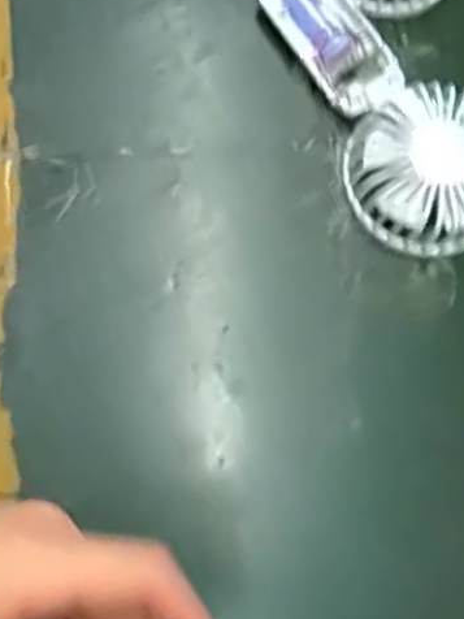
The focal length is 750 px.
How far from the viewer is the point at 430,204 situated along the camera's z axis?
0.387m

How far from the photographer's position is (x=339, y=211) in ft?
1.350

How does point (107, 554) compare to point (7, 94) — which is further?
point (7, 94)

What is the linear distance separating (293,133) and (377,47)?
0.067 meters

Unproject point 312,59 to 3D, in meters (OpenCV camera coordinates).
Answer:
(0.045, -0.142, 0.427)

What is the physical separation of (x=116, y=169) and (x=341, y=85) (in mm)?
134

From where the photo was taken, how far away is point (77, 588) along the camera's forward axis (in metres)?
0.226

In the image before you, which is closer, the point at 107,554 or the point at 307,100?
the point at 107,554

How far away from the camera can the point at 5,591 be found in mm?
220

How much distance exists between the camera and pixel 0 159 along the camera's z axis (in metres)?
0.408

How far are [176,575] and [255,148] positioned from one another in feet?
0.842

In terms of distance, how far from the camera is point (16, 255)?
398 mm

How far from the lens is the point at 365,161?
1.286 feet

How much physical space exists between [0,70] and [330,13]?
192mm

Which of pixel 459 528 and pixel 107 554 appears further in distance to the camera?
pixel 459 528

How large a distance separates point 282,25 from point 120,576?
326 millimetres

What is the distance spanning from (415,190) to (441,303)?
0.065 metres

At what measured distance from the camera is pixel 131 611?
231 mm

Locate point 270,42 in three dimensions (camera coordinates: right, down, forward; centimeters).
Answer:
(2.3, -15.8, 44.5)

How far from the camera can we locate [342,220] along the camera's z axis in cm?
41.2

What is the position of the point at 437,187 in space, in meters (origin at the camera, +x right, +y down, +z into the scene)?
(0.103, -0.062, 0.387)
